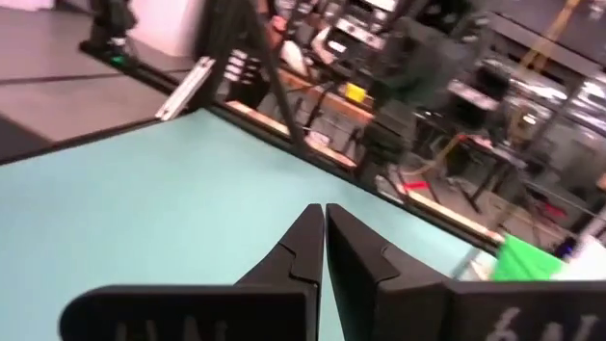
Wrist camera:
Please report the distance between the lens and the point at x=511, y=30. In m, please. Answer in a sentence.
The camera is 3.005 m from the point at x=511, y=30.
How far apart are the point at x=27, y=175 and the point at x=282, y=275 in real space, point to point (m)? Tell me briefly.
About 0.340 m apart.
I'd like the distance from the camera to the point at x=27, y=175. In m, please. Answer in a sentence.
The point at x=27, y=175 sits about 0.289 m away.
